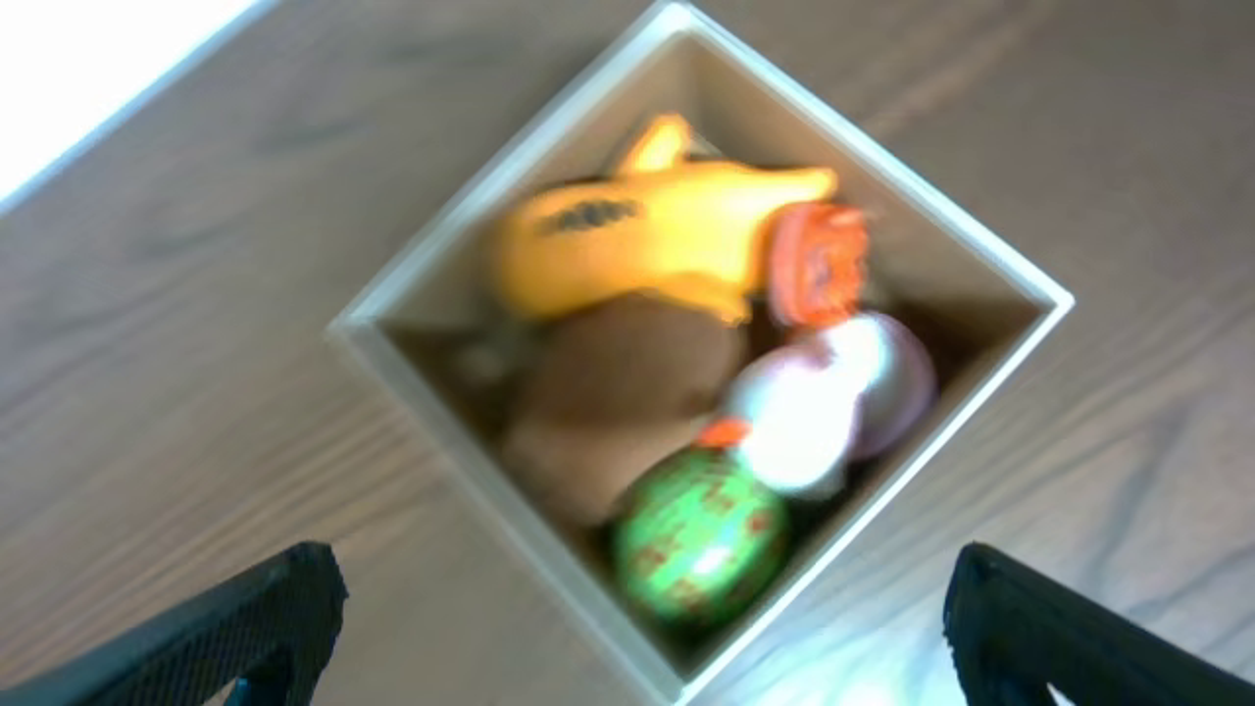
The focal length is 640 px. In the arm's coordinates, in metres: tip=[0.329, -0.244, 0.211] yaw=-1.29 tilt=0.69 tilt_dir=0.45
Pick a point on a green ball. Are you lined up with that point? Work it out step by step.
Green ball: at (701, 534)
Where the gripper would land if lowered straight down: (681, 533)
Error right in the picture ≈ 0.006 m
Error up in the picture ≈ -0.001 m
Picture right, in the arm's axes = (cos(yaw), sin(yaw)) = (cos(-1.29), sin(-1.29)) = (0.277, -0.961)
Picture up, in the arm's axes = (-sin(yaw), cos(yaw)) = (0.961, 0.277)
Move = error right × picture right + error up × picture up = 0.006 × (0.277, -0.961) + (-0.001) × (0.961, 0.277) = (0.001, -0.006) m
Target = tip + move = (0.329, -0.244) + (0.001, -0.006) = (0.330, -0.250) m
Length of the move = √(0.001² + (-0.006)²) = 0.006 m
Lined up (within 0.02 m)? 0.006 < 0.02, so yes
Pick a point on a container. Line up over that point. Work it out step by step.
Container: at (399, 373)
Where the gripper would land if lowered straight down: (681, 533)
Error right in the picture ≈ -0.106 m
Error up in the picture ≈ 0.058 m
Picture right, in the arm's axes = (cos(yaw), sin(yaw)) = (cos(-1.29), sin(-1.29)) = (0.277, -0.961)
Picture up, in the arm's axes = (-sin(yaw), cos(yaw)) = (0.961, 0.277)
Move = error right × picture right + error up × picture up = -0.106 × (0.277, -0.961) + 0.058 × (0.961, 0.277) = (0.026, 0.118) m
Target = tip + move = (0.329, -0.244) + (0.026, 0.118) = (0.355, -0.126) m
Length of the move = √(0.026² + 0.118²) = 0.121 m
Lined up already (within 0.02 m)? 0.121 ≥ 0.02, so no
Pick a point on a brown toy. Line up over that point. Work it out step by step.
Brown toy: at (618, 393)
Where the gripper would land if lowered straight down: (681, 533)
Error right in the picture ≈ -0.025 m
Error up in the picture ≈ 0.052 m
Picture right, in the arm's axes = (cos(yaw), sin(yaw)) = (cos(-1.29), sin(-1.29)) = (0.277, -0.961)
Picture up, in the arm's axes = (-sin(yaw), cos(yaw)) = (0.961, 0.277)
Move = error right × picture right + error up × picture up = -0.025 × (0.277, -0.961) + 0.052 × (0.961, 0.277) = (0.043, 0.038) m
Target = tip + move = (0.329, -0.244) + (0.043, 0.038) = (0.372, -0.206) m
Length of the move = √(0.043² + 0.038²) = 0.057 m
Lined up already (within 0.02 m)? 0.057 ≥ 0.02, so no
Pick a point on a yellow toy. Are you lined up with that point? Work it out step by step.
Yellow toy: at (628, 234)
Where the gripper would land if lowered straight down: (681, 533)
Error right in the picture ≈ -0.021 m
Error up in the picture ≈ 0.117 m
Picture right, in the arm's axes = (cos(yaw), sin(yaw)) = (cos(-1.29), sin(-1.29)) = (0.277, -0.961)
Picture up, in the arm's axes = (-sin(yaw), cos(yaw)) = (0.961, 0.277)
Move = error right × picture right + error up × picture up = -0.021 × (0.277, -0.961) + 0.117 × (0.961, 0.277) = (0.107, 0.053) m
Target = tip + move = (0.329, -0.244) + (0.107, 0.053) = (0.436, -0.191) m
Length of the move = √(0.107² + 0.053²) = 0.119 m
Lined up (within 0.02 m)? 0.119 ≥ 0.02, so no
